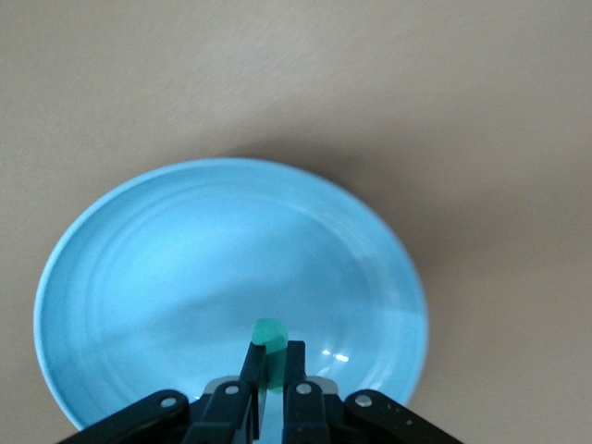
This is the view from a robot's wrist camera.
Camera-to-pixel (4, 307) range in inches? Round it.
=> 8 inches
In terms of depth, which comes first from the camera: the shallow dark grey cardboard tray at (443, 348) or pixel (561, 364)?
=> not in view
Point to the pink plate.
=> not in the image
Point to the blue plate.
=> (140, 259)
